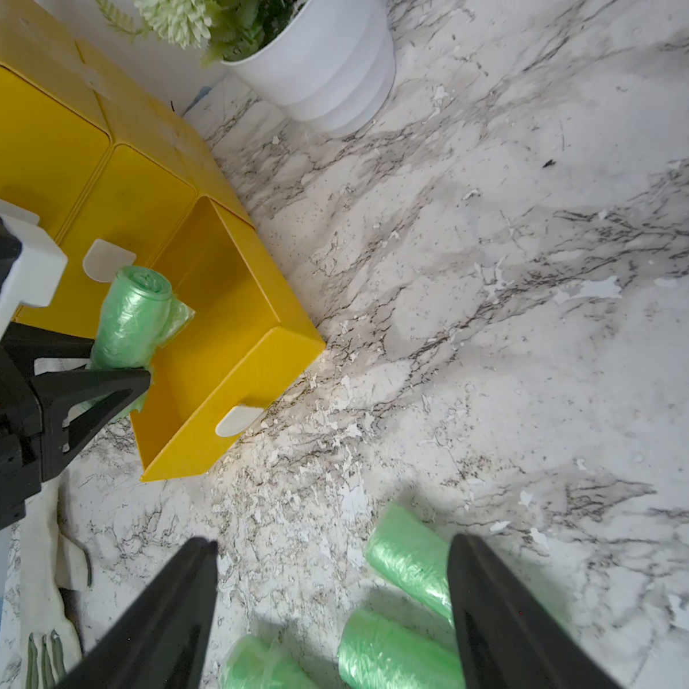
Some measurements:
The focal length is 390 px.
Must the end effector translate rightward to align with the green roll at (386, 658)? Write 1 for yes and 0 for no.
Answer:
1
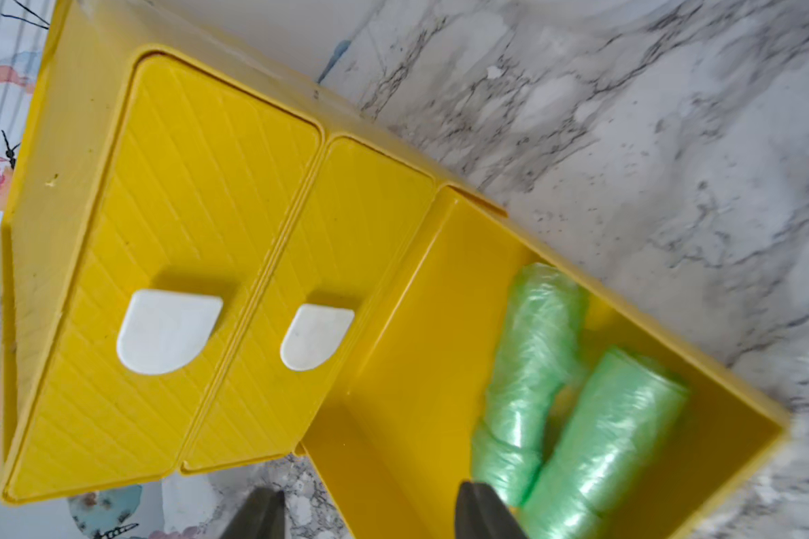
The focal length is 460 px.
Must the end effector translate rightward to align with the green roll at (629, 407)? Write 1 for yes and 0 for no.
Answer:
1
